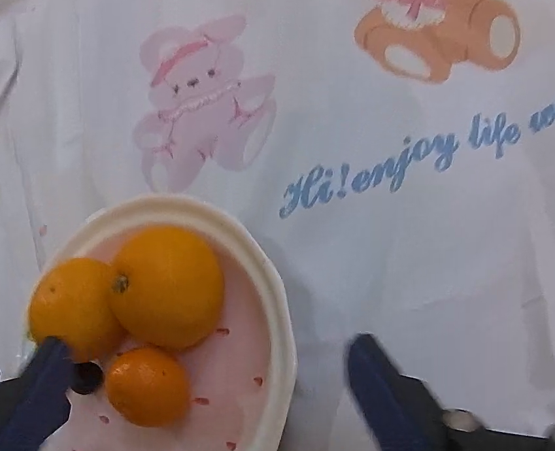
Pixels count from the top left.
Q: How far off is the dark grape at (88, 377) from whoever took this picture in inches?
A: 8.4 inches
Q: Which would the camera see as farther away: the point at (199, 248) or the point at (229, 143)?
A: the point at (229, 143)
Q: Depth of the point at (129, 138) from the viewer in inches?
A: 10.7 inches
Q: The point at (355, 210) nearer to the lens than the point at (95, 403)?
A: yes
